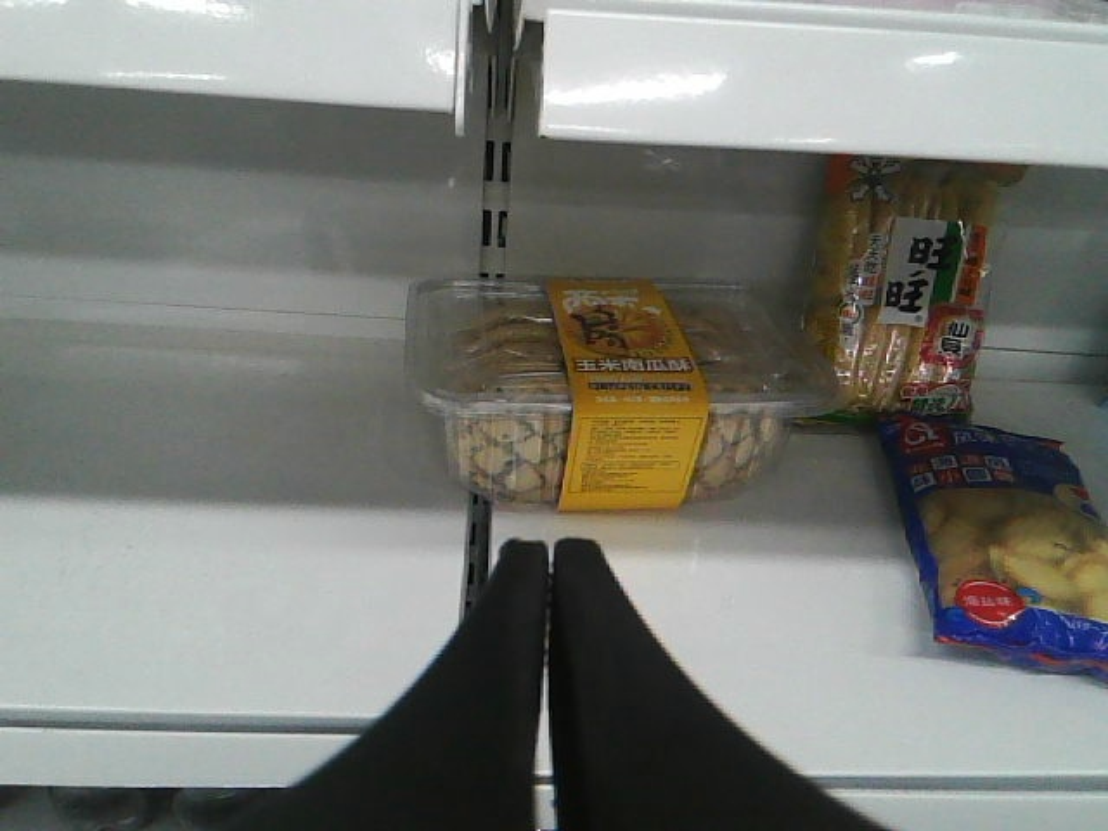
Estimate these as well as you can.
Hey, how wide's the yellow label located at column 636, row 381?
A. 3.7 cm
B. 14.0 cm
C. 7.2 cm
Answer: C. 7.2 cm
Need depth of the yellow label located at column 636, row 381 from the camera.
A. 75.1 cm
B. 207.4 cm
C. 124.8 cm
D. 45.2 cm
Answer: D. 45.2 cm
